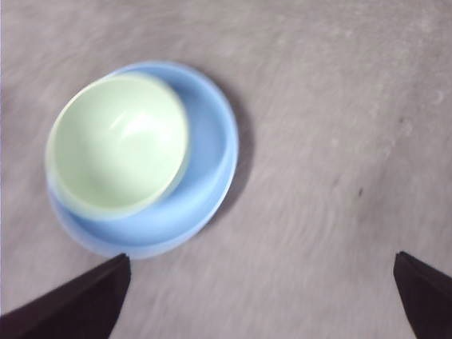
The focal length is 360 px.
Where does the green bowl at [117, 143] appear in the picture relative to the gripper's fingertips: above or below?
above

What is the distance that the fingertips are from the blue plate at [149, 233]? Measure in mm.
256 millimetres

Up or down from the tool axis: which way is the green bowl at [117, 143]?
down

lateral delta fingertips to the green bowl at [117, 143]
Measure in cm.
15.0 centimetres to the left

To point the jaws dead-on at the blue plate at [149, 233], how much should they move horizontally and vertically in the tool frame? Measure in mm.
110 millimetres to the left, then 106 millimetres down

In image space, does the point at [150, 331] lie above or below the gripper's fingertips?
below

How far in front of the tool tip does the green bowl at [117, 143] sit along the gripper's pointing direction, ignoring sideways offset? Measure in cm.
26.0 centimetres

